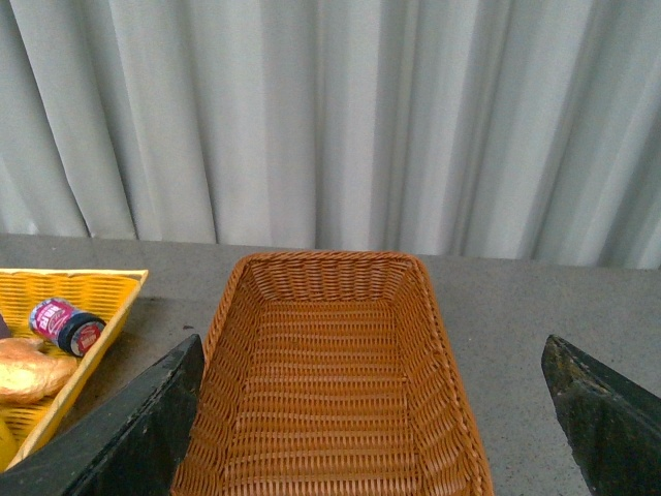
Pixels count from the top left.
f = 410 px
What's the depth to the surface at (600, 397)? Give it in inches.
3.1 in
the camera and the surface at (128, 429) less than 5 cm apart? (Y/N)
N
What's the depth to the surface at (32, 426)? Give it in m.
0.388 m
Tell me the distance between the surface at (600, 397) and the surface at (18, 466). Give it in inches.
4.0 in
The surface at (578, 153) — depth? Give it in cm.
61.2 cm
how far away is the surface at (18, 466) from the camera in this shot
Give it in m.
0.061 m
